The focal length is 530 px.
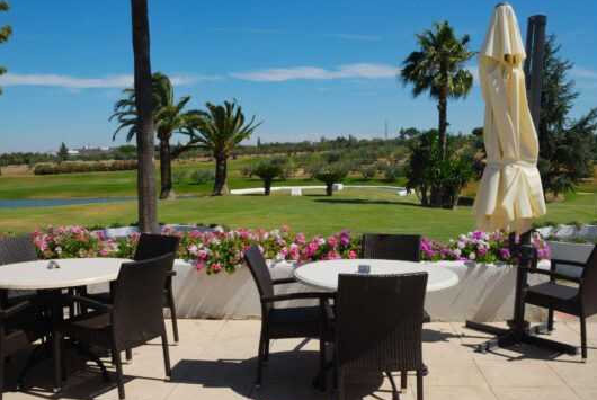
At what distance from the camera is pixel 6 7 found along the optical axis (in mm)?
11325

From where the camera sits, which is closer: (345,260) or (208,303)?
(345,260)

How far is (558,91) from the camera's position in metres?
28.3

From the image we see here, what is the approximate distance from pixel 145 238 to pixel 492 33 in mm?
3704

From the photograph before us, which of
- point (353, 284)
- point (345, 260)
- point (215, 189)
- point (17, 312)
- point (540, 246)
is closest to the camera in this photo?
point (353, 284)

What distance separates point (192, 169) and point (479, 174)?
3672 centimetres

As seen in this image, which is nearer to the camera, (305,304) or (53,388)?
(53,388)

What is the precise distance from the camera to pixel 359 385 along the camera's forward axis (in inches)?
158

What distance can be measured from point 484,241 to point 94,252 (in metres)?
4.25

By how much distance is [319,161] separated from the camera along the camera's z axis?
193 feet

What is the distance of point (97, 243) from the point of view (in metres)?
6.01

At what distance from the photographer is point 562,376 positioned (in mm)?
4112

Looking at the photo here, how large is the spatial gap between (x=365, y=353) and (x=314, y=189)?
2903 centimetres

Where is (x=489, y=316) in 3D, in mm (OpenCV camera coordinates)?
(2000, 1216, 5552)

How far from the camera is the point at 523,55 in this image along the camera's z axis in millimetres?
4464

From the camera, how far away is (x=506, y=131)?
450 centimetres

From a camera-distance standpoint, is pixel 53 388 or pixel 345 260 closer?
pixel 53 388

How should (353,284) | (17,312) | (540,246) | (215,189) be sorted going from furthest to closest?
1. (215,189)
2. (540,246)
3. (17,312)
4. (353,284)

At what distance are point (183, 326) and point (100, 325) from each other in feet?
5.13

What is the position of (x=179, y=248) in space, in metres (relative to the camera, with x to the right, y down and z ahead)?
(-1.32, 0.54, 5.90)

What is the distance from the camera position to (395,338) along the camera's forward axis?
329 centimetres

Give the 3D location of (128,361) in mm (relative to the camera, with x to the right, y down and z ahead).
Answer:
(-1457, 1385, 4565)

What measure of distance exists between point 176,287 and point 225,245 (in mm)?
715
